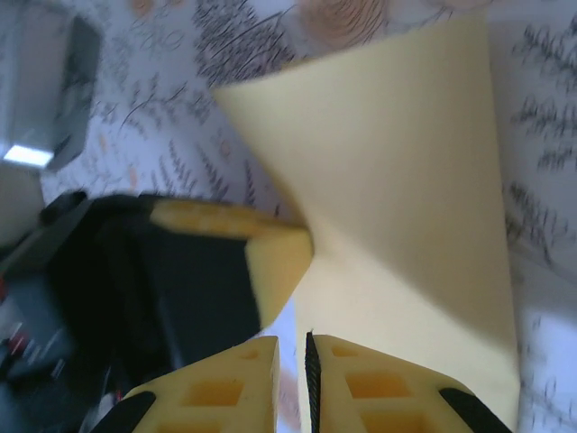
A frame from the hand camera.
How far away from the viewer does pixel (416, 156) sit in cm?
10.5
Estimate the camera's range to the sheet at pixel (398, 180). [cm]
11.1
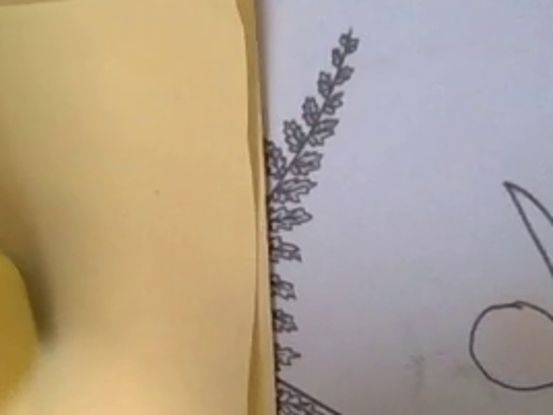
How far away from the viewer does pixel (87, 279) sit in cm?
9.0
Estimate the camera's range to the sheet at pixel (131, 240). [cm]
8.7
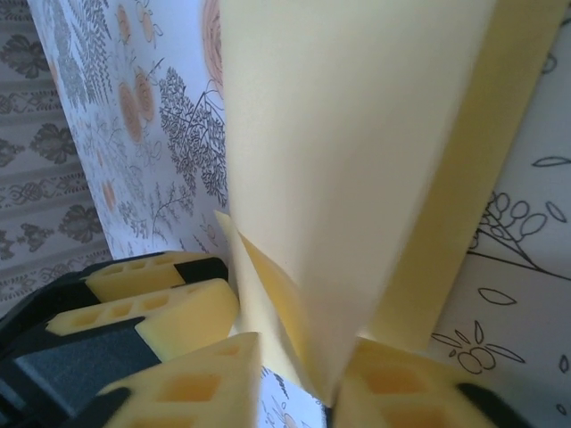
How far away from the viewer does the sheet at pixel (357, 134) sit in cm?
7.1
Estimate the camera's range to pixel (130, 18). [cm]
18.0
